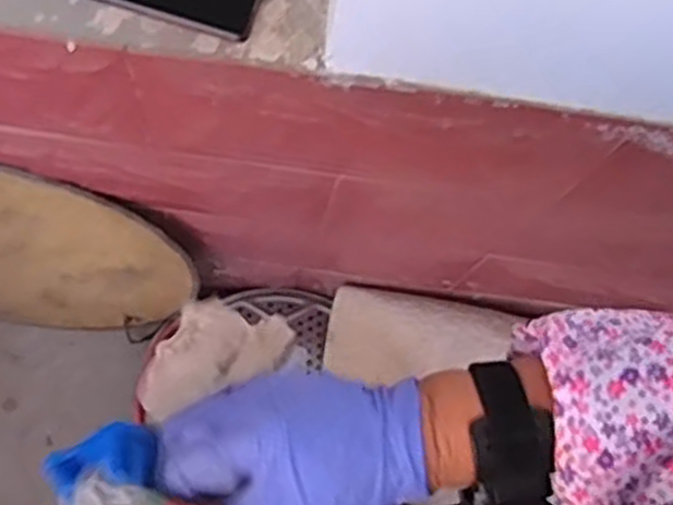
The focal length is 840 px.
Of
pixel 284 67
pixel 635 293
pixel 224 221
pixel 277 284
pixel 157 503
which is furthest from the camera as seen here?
pixel 277 284

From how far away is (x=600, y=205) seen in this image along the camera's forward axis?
2.713 ft

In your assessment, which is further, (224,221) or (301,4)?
(224,221)

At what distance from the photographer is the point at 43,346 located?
51.44 inches

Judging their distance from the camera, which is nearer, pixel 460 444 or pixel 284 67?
pixel 460 444

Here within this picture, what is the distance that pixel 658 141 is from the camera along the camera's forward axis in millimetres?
673

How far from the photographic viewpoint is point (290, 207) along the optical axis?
3.095 ft

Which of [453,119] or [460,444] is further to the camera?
[453,119]

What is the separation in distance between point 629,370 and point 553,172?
41.0cm

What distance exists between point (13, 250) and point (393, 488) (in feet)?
2.74

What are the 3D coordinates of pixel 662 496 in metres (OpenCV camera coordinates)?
(0.143, 0.108, 0.379)

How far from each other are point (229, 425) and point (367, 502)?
69 millimetres

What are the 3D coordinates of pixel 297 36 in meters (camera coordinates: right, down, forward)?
(-0.030, -0.161, 0.641)

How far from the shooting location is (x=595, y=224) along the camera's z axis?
89.4 cm

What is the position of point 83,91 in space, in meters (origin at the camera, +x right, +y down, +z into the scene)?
(-0.211, -0.134, 0.698)

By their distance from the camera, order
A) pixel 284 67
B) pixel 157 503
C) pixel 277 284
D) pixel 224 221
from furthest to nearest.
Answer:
pixel 277 284, pixel 224 221, pixel 284 67, pixel 157 503

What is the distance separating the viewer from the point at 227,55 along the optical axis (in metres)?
0.64

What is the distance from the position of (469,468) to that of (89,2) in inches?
18.09

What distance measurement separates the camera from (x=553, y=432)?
0.37 meters

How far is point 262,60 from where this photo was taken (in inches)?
25.09

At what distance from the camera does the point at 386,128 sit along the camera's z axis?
70.3cm

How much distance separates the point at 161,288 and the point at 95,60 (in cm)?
56.3

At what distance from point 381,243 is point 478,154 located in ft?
1.14
